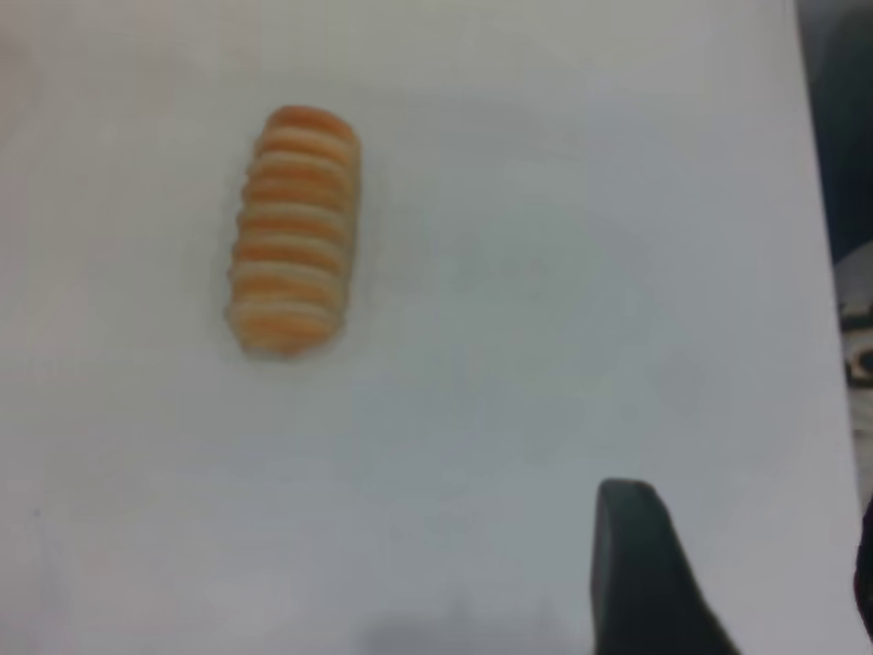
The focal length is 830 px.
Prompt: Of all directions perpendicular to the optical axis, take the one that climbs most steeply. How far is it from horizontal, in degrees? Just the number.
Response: 22

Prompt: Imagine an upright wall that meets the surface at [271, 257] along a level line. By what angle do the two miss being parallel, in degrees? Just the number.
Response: 77

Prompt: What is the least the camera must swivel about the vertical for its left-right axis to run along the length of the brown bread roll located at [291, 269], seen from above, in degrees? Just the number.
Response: 86

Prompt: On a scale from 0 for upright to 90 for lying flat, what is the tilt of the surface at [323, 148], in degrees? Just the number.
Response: 77

